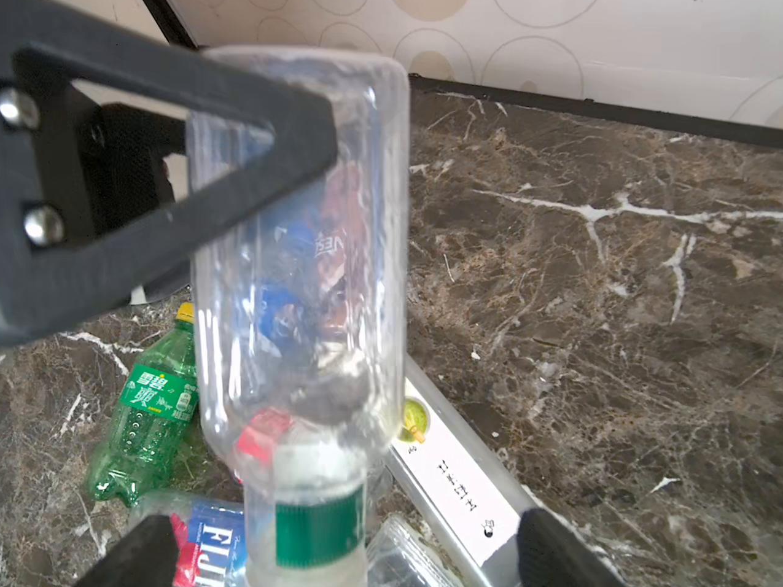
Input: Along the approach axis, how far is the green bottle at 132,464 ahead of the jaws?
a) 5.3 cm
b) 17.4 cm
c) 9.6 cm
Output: b
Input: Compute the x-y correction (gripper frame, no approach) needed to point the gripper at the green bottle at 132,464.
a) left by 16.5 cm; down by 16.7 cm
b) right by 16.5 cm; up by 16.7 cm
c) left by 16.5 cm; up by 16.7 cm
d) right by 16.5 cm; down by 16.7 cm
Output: a
